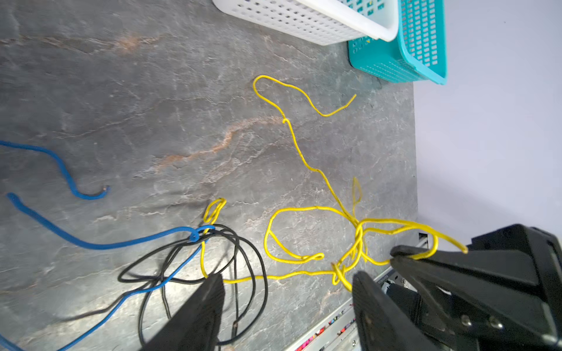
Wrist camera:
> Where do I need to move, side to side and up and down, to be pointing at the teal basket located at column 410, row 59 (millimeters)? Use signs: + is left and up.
[-197, 98]
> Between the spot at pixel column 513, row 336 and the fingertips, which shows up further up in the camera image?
the fingertips
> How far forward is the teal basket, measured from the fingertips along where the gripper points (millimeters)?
279
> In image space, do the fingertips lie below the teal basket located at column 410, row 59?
yes
